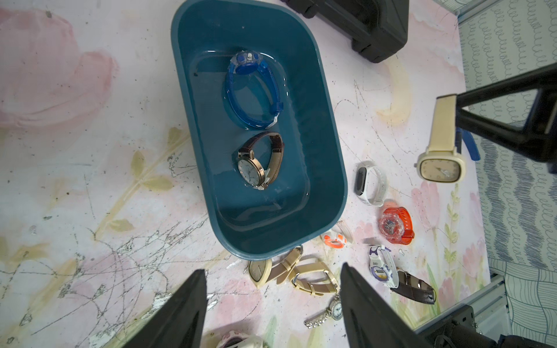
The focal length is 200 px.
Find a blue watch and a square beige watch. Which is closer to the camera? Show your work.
Blue watch: pixel (246, 62), depth ~ 22.8 cm
Square beige watch: pixel (441, 164), depth ~ 16.9 cm
Depths: 16.9 < 22.8
Closer to the camera: square beige watch
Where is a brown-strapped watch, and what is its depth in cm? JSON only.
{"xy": [260, 178], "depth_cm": 22.3}
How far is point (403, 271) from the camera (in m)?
0.36
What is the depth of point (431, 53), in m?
0.49
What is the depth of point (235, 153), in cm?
24.6
